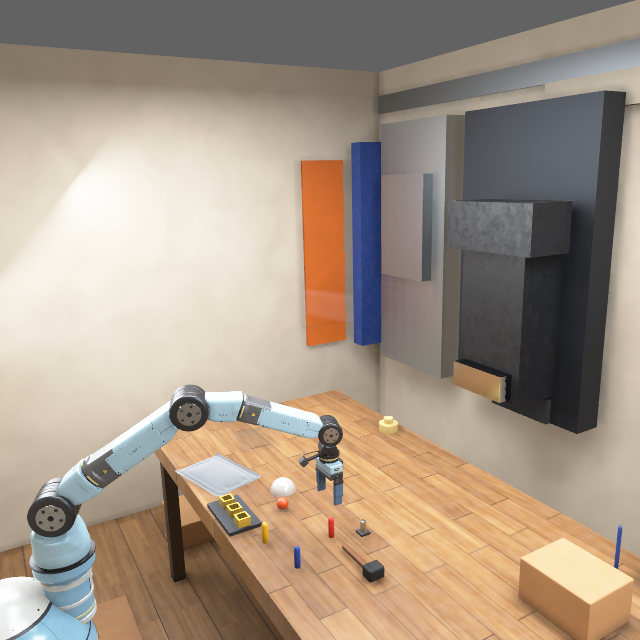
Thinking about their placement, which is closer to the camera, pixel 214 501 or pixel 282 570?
pixel 282 570

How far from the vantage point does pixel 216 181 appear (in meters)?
3.456

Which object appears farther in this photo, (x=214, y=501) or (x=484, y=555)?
(x=214, y=501)

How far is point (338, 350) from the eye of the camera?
13.506ft

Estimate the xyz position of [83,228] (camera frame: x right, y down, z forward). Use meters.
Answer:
(-1.253, -0.485, 3.143)

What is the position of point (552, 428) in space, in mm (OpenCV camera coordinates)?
(1190, 555, 3036)

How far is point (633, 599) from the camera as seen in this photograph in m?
1.649

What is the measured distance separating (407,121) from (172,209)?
1434 millimetres

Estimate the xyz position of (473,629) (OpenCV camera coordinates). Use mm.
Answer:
(403, 812, 1556)

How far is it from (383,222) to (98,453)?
2350mm

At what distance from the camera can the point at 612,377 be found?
2.698 metres

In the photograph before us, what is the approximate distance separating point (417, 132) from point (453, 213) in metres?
0.794

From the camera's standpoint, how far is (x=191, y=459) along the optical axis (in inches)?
100.37

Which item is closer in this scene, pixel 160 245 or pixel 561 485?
pixel 561 485

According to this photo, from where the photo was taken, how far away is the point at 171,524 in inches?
113.69

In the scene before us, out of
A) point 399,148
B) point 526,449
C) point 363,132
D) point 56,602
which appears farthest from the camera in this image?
point 363,132

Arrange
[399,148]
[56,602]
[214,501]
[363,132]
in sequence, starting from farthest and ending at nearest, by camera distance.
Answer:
[363,132], [399,148], [214,501], [56,602]

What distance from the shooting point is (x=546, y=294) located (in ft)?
8.595

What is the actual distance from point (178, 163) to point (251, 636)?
95.60 inches

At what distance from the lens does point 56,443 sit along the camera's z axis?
3.282 m

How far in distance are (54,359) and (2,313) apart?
1.159ft

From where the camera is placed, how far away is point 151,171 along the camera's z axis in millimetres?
3262

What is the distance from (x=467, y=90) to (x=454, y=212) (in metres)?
0.854
